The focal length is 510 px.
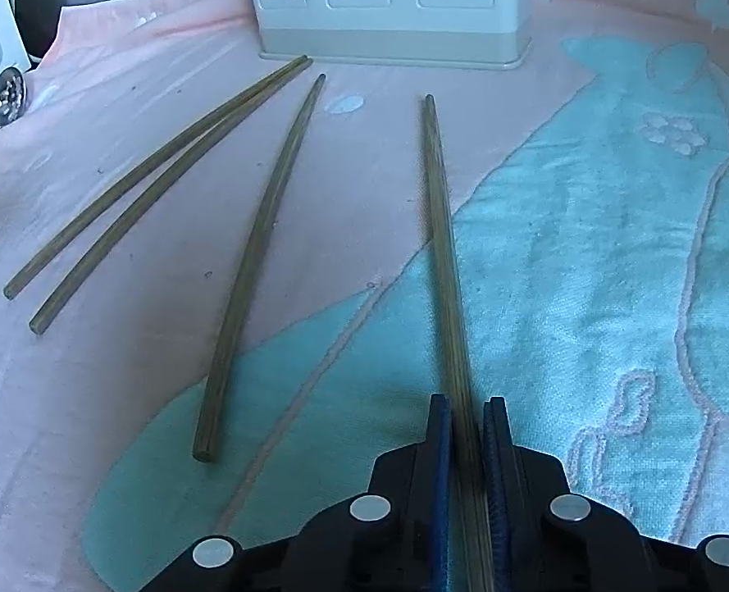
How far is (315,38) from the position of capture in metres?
0.307

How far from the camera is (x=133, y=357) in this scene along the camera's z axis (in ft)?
0.545

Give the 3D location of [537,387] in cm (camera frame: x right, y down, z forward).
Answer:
(4.7, 2.5, 13.1)

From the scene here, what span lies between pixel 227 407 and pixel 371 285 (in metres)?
0.061

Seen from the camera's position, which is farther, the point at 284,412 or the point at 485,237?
the point at 485,237

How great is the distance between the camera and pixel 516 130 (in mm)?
221

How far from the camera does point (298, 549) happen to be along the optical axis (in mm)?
72

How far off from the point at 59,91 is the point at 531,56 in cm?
43.2

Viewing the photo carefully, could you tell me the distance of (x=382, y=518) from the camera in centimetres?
7.8

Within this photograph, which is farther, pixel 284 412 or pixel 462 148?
pixel 462 148

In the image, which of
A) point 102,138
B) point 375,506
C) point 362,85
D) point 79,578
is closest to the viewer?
point 375,506

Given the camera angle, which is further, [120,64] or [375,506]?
[120,64]

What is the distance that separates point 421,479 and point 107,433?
112 mm

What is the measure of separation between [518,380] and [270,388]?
72mm

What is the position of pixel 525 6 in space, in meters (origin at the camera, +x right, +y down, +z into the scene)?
(0.091, -0.178, 0.261)

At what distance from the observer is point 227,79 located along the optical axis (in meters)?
0.321

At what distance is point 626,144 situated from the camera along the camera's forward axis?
7.92 inches

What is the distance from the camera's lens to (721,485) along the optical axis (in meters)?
0.099

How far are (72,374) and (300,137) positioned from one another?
0.152m

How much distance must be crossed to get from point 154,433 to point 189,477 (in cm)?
2.1

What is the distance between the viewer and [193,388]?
0.503ft

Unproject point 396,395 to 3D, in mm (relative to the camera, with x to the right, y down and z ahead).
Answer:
(8, 28, 139)

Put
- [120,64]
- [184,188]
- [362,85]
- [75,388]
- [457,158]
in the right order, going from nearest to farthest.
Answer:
[75,388]
[457,158]
[184,188]
[362,85]
[120,64]
